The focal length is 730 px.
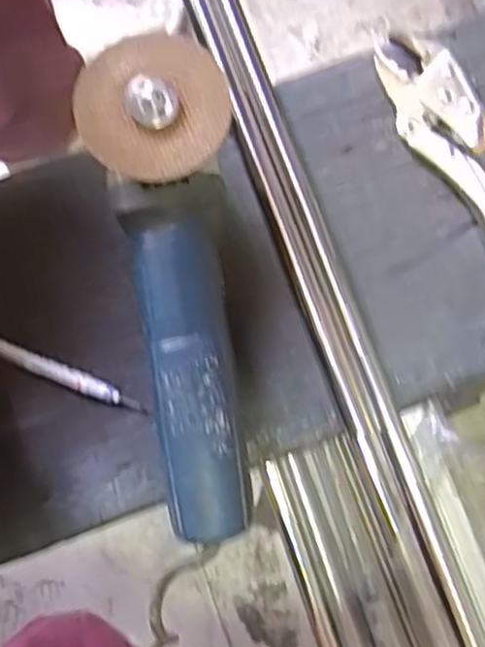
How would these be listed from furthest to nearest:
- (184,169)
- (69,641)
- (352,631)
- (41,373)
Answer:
(352,631), (69,641), (41,373), (184,169)

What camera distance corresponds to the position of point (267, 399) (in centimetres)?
48.2

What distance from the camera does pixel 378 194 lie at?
50.3 centimetres

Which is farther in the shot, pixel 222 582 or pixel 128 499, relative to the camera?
pixel 222 582

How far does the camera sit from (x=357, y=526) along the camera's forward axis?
84.5cm

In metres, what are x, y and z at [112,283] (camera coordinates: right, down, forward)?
(-0.090, -0.028, 0.497)

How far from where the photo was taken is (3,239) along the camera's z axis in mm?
491

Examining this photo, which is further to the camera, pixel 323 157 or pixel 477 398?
pixel 477 398

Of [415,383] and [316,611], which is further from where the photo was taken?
[316,611]

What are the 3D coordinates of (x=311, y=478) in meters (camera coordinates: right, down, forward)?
(0.081, 0.181, 0.871)

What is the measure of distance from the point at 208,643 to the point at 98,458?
0.465 meters

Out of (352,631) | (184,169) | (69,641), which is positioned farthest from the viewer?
(352,631)

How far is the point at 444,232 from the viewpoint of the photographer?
497mm

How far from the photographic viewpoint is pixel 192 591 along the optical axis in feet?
2.785

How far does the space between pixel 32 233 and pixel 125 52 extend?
0.144m

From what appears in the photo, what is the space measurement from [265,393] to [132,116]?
19.5cm

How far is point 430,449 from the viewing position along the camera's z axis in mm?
849

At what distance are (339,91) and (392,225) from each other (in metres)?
0.104

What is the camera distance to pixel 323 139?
1.672 feet

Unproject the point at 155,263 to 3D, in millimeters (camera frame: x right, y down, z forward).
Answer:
(-52, -36, 435)

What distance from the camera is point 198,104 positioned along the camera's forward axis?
41.7cm

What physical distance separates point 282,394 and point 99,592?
1.616 ft

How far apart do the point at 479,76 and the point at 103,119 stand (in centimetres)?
27.7
